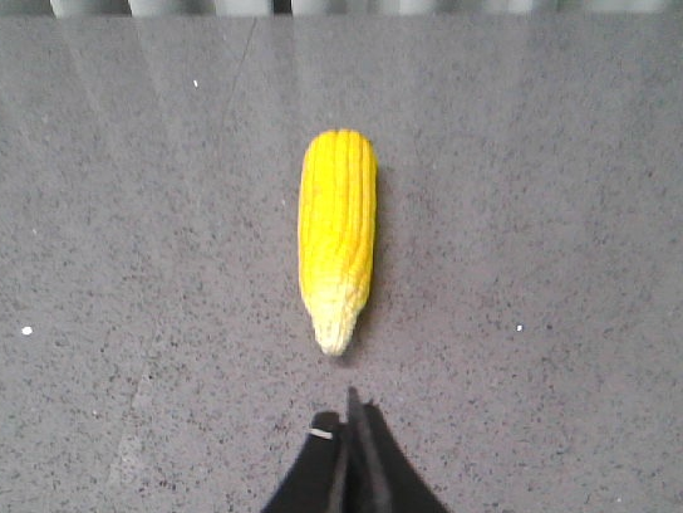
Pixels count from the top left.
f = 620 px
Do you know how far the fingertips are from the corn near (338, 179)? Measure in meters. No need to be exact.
Around 0.30m, I'd say.
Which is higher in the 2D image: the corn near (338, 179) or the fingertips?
The corn near (338, 179) is higher in the 2D image.
